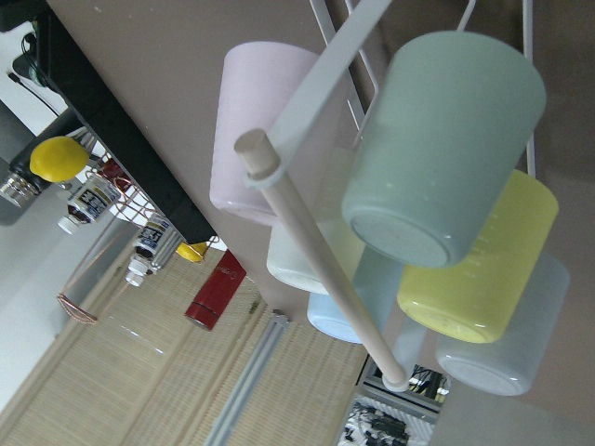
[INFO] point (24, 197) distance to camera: 73.7 centimeters
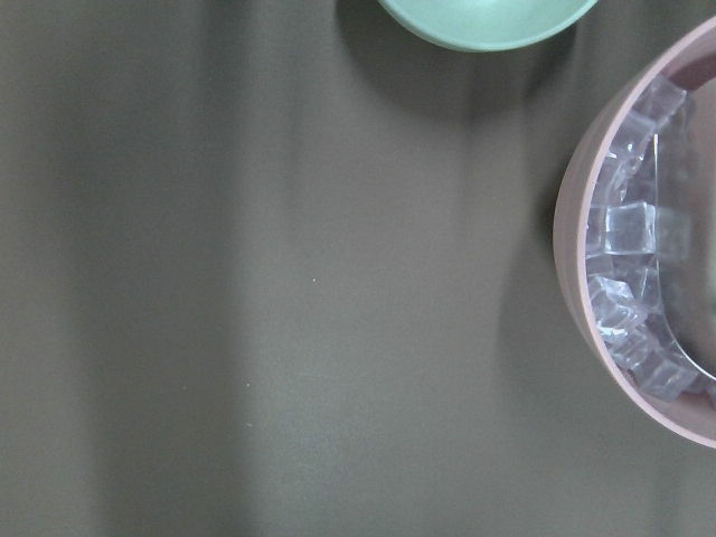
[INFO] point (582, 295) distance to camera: 21.6 centimeters
